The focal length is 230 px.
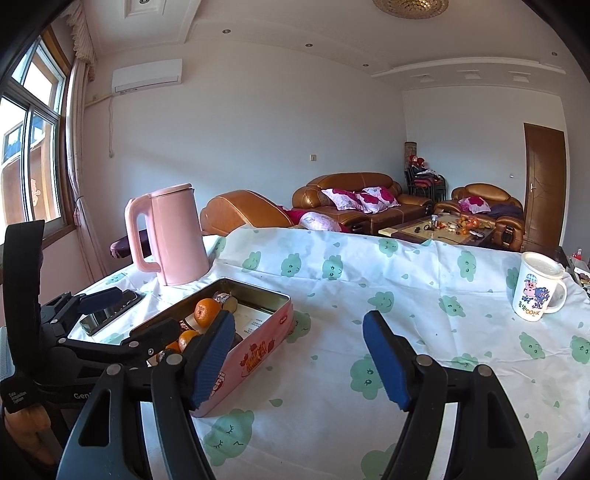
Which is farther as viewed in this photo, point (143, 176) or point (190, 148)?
point (190, 148)

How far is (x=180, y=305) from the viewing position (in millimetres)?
307

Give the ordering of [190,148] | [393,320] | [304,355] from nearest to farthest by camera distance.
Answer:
1. [304,355]
2. [393,320]
3. [190,148]

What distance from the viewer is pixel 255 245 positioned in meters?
0.534

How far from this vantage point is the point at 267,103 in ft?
7.748

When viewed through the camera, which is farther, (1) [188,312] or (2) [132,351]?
(1) [188,312]

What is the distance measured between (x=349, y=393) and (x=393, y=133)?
4.622m

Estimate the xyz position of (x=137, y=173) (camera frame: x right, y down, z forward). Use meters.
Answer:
(-1.651, -0.835, 1.797)

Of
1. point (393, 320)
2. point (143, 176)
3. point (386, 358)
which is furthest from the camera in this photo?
point (143, 176)

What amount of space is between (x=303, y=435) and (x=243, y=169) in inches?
104.11

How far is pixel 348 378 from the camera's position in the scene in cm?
22.1

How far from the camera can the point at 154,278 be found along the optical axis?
492 mm

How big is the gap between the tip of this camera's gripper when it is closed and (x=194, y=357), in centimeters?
6.8

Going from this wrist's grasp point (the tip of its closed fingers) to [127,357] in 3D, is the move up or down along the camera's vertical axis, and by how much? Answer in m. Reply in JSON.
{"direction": "down", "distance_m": 0.024}

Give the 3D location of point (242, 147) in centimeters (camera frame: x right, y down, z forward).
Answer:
(-63.9, -124.1, 237.3)

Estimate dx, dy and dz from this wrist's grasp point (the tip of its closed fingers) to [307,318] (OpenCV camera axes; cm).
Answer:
(1.4, 5.9, 20.0)

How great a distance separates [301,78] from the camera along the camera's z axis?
2471 mm

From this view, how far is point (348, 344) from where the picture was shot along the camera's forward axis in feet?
0.890

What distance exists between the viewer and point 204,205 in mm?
2315

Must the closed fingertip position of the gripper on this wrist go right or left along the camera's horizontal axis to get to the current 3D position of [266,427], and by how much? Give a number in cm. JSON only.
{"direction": "left", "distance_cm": 3.1}

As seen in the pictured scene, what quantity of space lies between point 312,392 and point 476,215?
335.9 cm

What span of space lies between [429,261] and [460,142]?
4.301 m

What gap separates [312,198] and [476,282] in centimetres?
241.9

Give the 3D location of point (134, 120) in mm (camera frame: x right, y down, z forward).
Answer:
(-1708, -1394, 1590)

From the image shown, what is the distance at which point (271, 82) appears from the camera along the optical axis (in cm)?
229.2

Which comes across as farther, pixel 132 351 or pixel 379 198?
pixel 379 198

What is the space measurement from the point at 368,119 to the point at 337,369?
4.078m
